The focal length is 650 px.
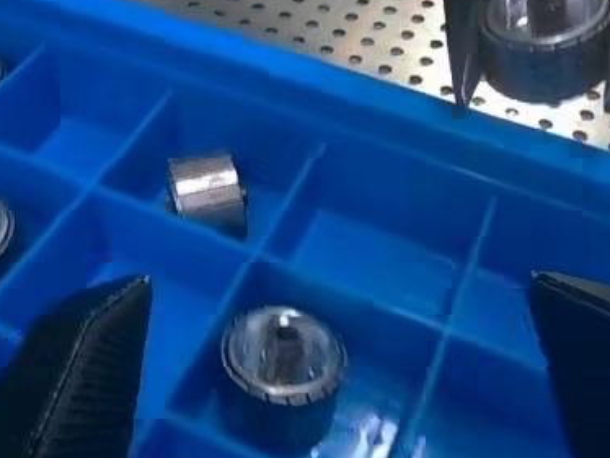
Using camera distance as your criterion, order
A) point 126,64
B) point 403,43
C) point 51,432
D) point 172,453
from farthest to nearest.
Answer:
1. point 403,43
2. point 126,64
3. point 172,453
4. point 51,432

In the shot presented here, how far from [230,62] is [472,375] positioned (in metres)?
0.118

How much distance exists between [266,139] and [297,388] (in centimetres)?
8.8

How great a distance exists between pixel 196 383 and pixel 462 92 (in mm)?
113

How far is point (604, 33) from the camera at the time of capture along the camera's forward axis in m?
0.178

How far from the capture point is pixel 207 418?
175 millimetres

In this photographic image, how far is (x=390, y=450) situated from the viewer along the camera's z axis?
17.6 cm

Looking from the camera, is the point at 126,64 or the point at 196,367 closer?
the point at 196,367

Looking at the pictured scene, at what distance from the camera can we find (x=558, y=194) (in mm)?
186

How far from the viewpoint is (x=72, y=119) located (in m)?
0.246

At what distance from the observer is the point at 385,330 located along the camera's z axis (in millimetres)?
177

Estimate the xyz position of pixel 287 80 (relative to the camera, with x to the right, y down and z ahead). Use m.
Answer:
(-0.005, -0.046, 0.198)

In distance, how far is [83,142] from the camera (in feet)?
0.787

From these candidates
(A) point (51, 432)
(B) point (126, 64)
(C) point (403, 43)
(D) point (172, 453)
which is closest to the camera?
(A) point (51, 432)

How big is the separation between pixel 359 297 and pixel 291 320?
20 mm

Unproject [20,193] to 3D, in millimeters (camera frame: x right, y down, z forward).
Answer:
(-94, -12, 205)

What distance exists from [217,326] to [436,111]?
91 millimetres

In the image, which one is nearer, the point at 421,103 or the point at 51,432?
the point at 51,432

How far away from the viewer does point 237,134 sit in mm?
218

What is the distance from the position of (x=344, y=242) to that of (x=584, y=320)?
0.428 feet

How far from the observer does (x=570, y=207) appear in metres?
0.185

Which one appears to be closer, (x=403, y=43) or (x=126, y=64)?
(x=126, y=64)

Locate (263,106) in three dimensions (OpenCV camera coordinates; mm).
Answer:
(-13, -39, 206)
